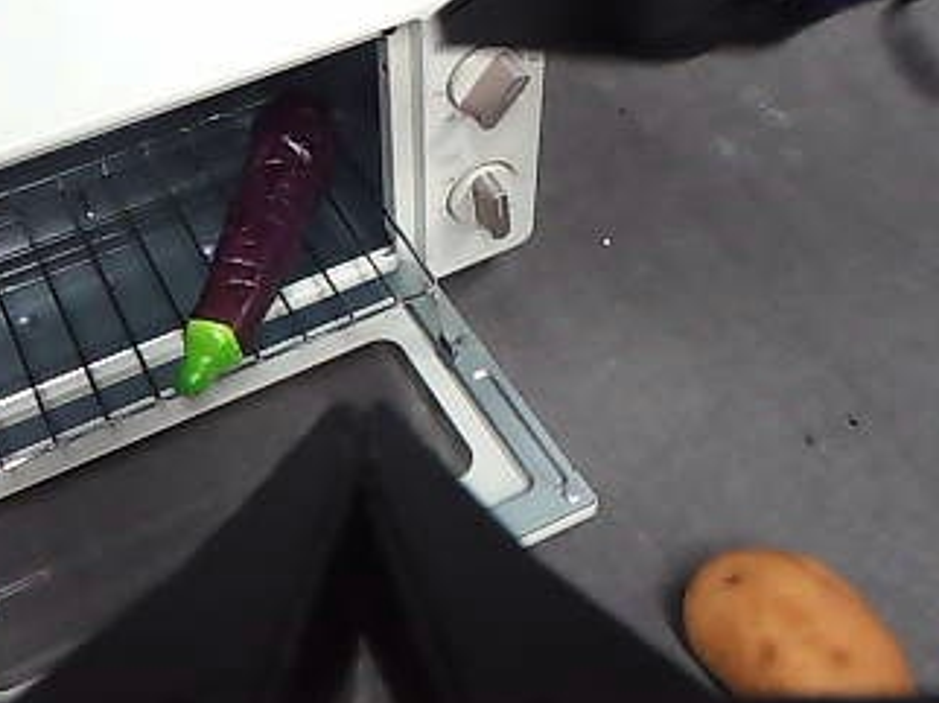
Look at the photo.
To place the brown potato at the eggplant, the robot would have to move it horizontally to the left in the image.
the on-screen vertical direction for getting the brown potato to the eggplant is up
